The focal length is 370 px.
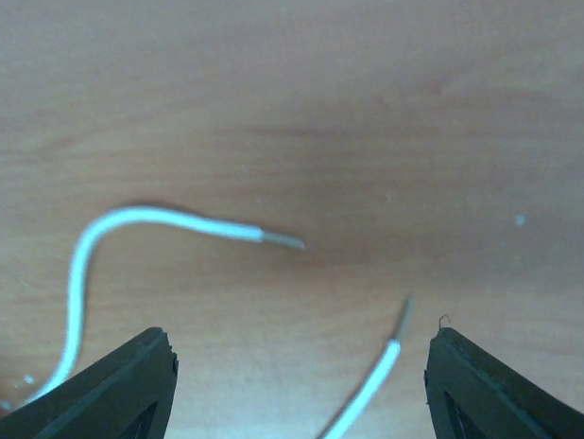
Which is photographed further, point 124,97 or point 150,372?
point 124,97

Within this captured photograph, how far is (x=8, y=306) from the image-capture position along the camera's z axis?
0.580 feet

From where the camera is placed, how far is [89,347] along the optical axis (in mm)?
172

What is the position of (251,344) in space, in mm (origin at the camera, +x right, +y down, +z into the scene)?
(-18, 56, 166)

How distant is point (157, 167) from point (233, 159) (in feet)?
0.123

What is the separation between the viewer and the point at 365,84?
0.568 feet

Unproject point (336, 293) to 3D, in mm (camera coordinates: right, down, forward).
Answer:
(20, 33, 165)

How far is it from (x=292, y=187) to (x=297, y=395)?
9.2cm

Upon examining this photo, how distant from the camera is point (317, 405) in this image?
161 mm

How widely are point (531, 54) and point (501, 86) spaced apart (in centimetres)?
2.1

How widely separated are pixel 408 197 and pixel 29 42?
0.678 ft

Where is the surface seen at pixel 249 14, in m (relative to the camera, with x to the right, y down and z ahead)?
(-0.021, -0.101, 0.182)

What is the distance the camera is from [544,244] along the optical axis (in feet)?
0.523

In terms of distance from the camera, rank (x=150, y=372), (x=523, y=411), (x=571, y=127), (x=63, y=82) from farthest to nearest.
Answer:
(x=63, y=82) → (x=571, y=127) → (x=150, y=372) → (x=523, y=411)

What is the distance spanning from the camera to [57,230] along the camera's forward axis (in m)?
0.179

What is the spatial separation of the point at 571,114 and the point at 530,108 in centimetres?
1.8

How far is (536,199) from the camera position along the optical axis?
0.162 metres

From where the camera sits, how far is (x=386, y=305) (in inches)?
6.40

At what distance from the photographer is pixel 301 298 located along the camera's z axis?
16.6cm

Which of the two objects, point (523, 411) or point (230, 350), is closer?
point (523, 411)

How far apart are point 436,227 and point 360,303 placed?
48mm

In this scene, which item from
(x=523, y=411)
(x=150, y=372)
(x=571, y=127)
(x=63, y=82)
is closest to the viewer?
(x=523, y=411)
